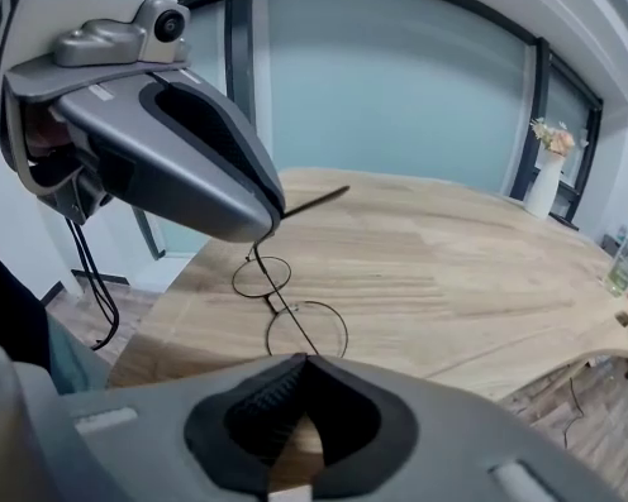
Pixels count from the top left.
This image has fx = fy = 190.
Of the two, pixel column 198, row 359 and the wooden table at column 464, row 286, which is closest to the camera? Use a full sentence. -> Of pixel column 198, row 359 and the wooden table at column 464, row 286, the shallower in depth is pixel column 198, row 359.
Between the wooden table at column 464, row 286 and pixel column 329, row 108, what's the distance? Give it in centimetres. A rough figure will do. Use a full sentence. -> Between the wooden table at column 464, row 286 and pixel column 329, row 108, the distance is 106 cm.
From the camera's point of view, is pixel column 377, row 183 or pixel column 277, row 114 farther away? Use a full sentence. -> As for pixel column 277, row 114 and pixel column 377, row 183, the farther away is pixel column 277, row 114.
